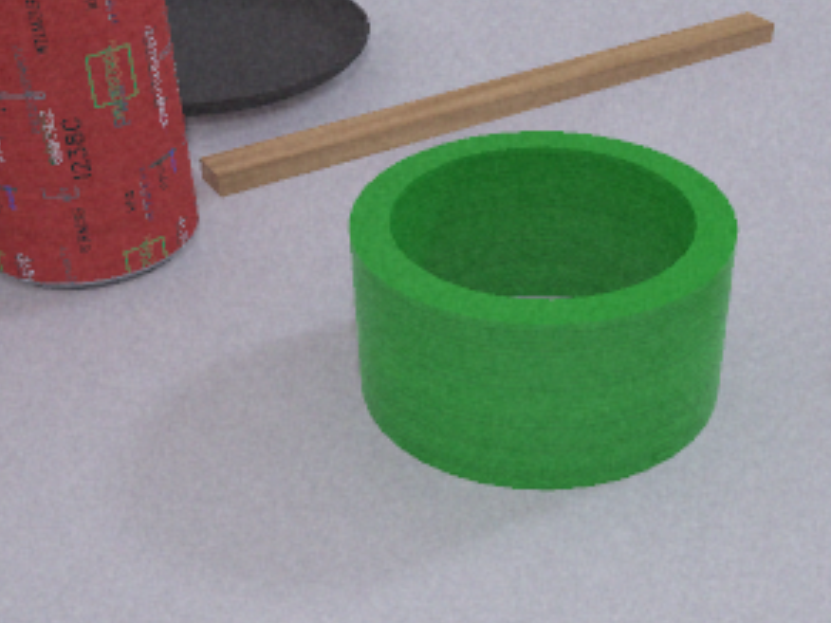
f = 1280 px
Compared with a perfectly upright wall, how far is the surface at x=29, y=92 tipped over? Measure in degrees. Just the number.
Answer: 0
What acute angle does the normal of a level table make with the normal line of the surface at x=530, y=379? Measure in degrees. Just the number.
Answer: 90
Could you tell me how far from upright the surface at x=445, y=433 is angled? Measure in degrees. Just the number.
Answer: 0
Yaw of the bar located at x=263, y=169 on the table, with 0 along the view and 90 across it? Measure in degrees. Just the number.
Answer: 62
